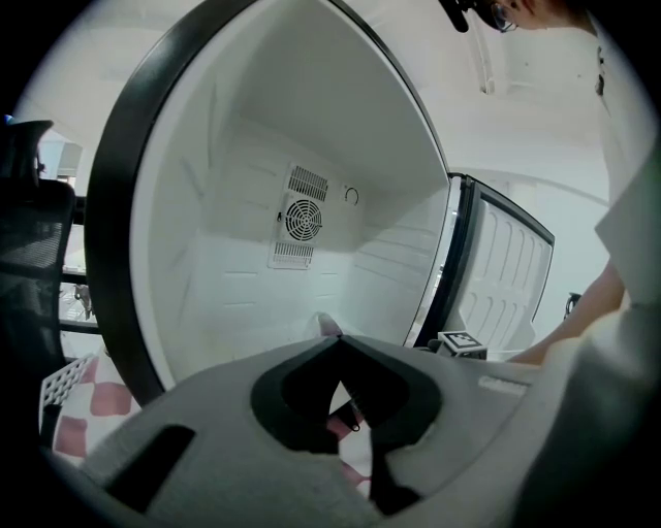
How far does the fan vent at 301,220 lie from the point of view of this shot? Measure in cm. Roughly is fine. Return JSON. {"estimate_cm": 30}
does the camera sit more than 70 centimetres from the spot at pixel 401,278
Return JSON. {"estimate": false}
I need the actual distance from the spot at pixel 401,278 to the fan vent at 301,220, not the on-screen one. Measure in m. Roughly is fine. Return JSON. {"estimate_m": 0.25}
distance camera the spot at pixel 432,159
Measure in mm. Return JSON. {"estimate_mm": 203}
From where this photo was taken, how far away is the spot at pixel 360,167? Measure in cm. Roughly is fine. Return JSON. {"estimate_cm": 29}
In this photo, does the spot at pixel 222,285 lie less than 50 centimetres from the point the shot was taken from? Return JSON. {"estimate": true}
